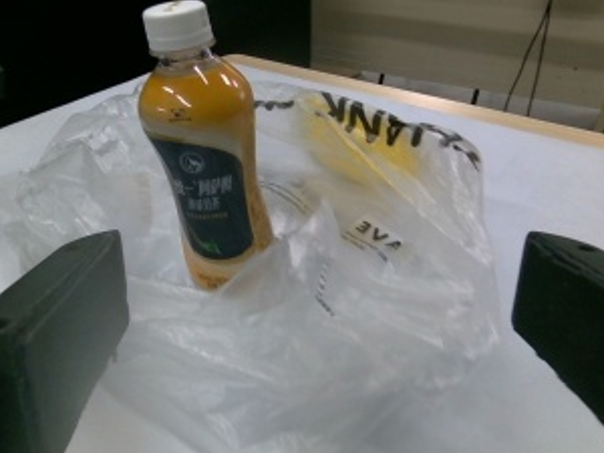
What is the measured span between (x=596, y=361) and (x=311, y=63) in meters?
1.815

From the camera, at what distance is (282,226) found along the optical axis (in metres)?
0.322

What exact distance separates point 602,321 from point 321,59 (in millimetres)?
1783

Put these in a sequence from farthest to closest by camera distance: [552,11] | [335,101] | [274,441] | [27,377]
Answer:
[552,11], [335,101], [274,441], [27,377]

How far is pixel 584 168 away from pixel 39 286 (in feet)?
1.303

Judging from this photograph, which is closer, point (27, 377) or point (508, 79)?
point (27, 377)

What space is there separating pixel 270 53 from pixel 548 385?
1536mm

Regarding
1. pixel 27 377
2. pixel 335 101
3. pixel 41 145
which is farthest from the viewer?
pixel 41 145

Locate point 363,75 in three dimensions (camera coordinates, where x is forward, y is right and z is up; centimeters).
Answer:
(166.8, 23.1, 57.5)

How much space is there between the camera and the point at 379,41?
5.112 ft

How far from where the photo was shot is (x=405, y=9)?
1452 mm

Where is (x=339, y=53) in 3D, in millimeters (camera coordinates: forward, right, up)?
(1670, 140, 662)

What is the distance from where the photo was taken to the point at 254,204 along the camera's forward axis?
0.839 feet

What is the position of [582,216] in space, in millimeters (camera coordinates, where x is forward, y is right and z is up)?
(313, 195, 7)

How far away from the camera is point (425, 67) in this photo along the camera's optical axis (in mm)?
1524

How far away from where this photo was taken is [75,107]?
0.548 meters

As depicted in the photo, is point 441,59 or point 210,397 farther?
point 441,59

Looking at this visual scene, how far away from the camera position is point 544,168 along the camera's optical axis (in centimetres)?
36.1

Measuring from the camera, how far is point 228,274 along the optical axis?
10.46 inches

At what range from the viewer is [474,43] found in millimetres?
1402

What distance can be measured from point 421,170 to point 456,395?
0.117m

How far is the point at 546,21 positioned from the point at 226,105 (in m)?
1.417

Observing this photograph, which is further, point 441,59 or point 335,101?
point 441,59
